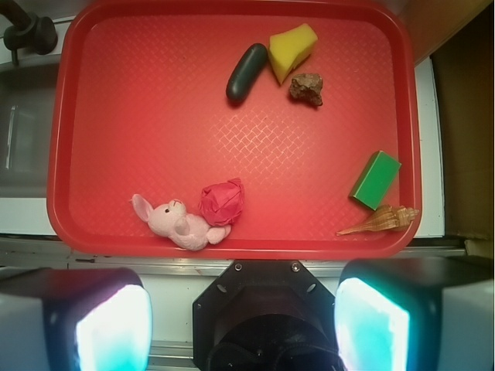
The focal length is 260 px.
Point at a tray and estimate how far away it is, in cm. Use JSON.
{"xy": [140, 116], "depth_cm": 28.9}
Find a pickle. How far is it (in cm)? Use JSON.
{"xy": [245, 73], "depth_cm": 27.4}
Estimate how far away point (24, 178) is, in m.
0.286
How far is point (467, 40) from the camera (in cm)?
23.6
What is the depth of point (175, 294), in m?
0.276
